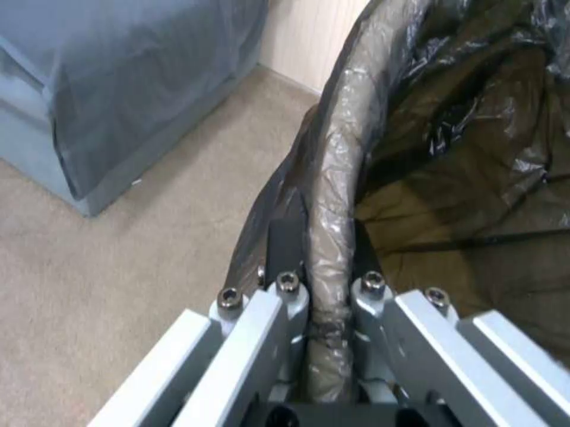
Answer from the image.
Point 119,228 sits 612 millimeters from the camera.
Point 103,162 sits 515 millimeters from the camera.
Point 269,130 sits 914 millimeters from the camera.
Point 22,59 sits 412 millimeters from the camera.
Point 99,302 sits 520 millimeters from the camera.
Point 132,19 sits 506 millimeters from the camera.
